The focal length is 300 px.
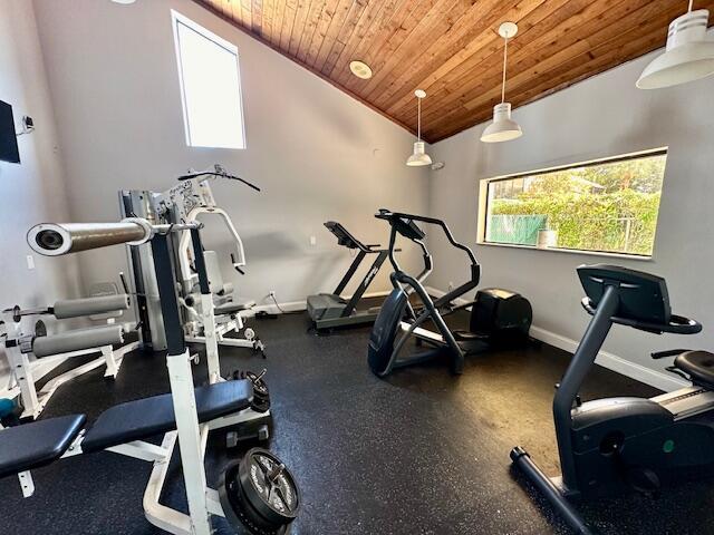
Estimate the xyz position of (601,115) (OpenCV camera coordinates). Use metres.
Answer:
(2.10, -1.30, 2.55)

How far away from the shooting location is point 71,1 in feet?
10.1

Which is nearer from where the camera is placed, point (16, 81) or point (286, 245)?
point (16, 81)

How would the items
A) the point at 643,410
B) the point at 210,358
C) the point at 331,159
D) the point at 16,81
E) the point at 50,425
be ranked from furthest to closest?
1. the point at 331,159
2. the point at 16,81
3. the point at 210,358
4. the point at 643,410
5. the point at 50,425

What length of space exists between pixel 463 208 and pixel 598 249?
179cm

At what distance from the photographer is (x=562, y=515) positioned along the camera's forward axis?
1333 mm

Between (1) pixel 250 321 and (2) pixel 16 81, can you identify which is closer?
(2) pixel 16 81

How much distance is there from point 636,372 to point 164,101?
548 cm

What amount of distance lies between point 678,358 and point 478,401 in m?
1.17

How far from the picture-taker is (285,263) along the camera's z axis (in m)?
4.38

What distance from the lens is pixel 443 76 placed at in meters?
3.20

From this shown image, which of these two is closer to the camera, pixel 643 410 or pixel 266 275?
pixel 643 410

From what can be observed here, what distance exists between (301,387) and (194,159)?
122 inches

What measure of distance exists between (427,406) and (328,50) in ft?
12.9

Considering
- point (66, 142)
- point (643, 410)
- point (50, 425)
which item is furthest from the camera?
point (66, 142)

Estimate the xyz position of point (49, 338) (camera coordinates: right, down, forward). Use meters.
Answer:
(-2.09, 0.48, 2.03)

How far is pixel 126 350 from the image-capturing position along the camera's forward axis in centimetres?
296

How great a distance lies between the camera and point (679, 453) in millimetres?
1478

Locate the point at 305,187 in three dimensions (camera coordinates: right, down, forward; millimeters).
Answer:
(-754, -1159, 4332)

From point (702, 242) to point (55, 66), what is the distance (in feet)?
19.5

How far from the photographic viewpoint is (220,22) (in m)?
3.63

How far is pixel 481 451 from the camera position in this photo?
1751 mm

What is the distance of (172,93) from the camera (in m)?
3.56
